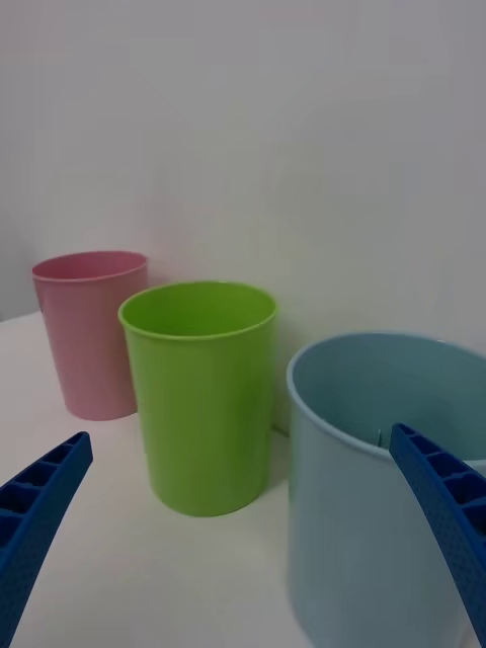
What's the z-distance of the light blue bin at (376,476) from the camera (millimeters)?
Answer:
Approximately 215 millimeters.
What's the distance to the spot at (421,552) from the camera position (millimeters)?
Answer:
Approximately 228 millimeters.
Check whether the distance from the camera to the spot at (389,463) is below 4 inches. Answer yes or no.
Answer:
No.
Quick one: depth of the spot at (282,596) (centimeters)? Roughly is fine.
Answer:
Approximately 35 centimeters.
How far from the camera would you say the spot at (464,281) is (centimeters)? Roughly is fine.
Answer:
Approximately 35 centimeters.
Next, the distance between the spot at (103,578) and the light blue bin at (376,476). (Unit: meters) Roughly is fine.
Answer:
Approximately 0.30 meters.
